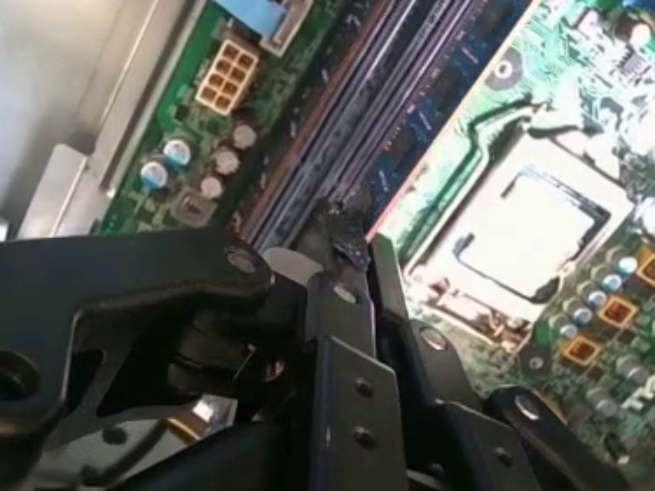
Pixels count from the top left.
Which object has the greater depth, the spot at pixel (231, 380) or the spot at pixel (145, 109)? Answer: The spot at pixel (145, 109).
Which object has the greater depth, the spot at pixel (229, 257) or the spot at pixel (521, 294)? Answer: The spot at pixel (521, 294).
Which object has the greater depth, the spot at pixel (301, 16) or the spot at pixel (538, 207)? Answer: The spot at pixel (538, 207).
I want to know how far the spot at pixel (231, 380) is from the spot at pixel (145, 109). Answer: 4.9 in.
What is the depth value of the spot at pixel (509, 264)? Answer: 8.8 in.
